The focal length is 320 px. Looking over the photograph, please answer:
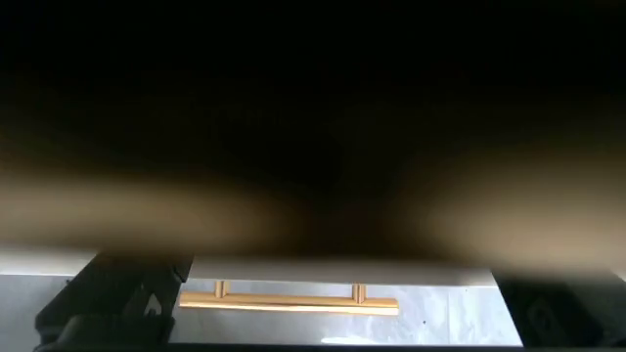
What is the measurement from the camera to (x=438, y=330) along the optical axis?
556 millimetres
